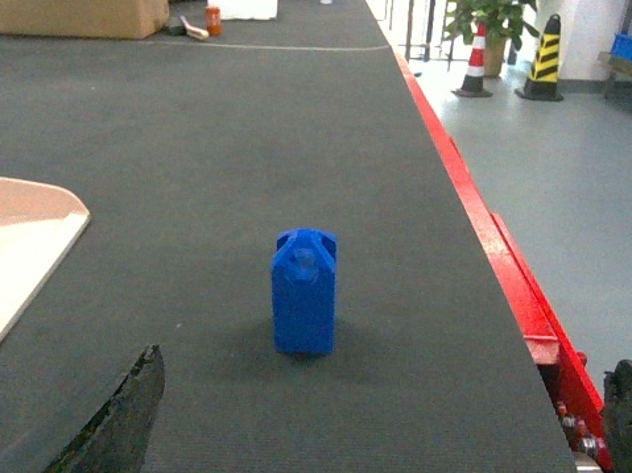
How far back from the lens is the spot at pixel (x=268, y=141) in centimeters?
approximately 83 cm
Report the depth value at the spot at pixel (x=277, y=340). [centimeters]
approximately 40 cm
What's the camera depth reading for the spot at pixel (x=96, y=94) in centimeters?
approximately 102 cm
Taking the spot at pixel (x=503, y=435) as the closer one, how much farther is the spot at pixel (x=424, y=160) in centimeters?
approximately 43 cm
